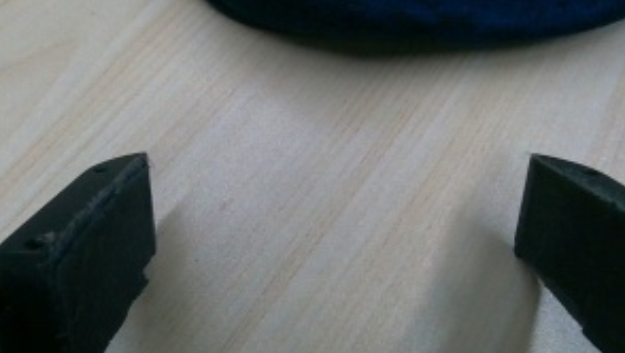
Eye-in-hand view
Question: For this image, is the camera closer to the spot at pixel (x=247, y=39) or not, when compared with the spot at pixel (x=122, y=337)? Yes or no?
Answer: No

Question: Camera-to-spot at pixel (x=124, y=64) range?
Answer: 128 mm

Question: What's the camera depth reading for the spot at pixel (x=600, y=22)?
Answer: 139 mm

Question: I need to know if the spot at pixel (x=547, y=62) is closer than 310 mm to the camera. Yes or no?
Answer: Yes

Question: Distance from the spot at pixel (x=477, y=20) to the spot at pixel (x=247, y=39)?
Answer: 67 mm

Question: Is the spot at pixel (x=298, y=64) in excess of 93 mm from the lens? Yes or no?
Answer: Yes

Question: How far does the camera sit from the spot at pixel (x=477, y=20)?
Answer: 131 mm

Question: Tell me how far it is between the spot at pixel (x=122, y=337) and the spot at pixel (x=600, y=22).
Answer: 157 mm

